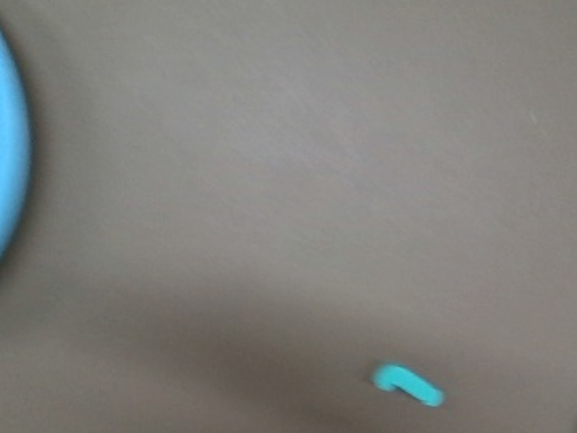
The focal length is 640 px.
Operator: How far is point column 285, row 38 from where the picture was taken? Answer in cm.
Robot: 32.1 centimeters.
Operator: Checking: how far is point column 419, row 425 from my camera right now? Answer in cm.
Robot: 31.8 centimeters.
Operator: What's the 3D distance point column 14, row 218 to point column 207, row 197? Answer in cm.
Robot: 8.8 centimeters.
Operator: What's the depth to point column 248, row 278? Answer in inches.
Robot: 12.6 inches.
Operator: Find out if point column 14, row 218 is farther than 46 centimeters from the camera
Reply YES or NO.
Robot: NO.
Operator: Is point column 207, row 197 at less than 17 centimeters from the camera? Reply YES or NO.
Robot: NO.
